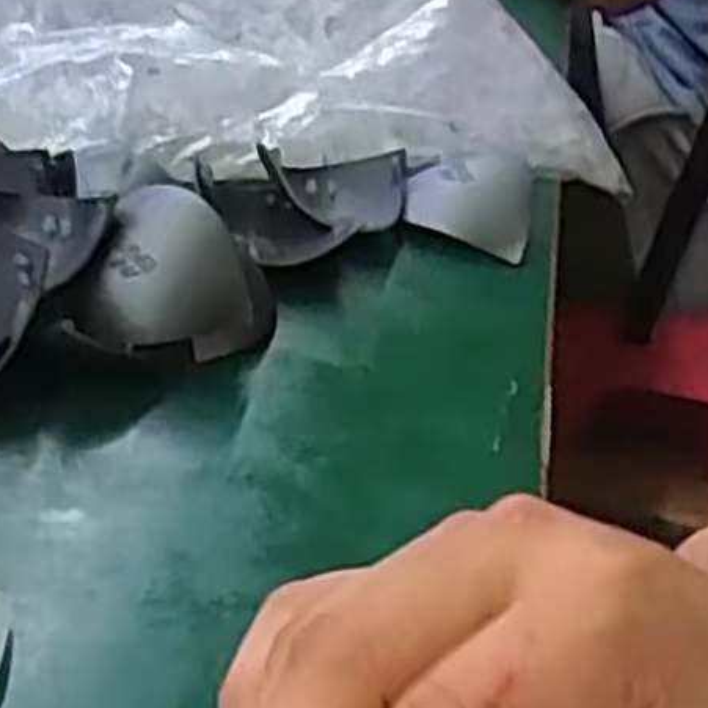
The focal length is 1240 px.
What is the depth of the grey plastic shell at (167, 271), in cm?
41.6
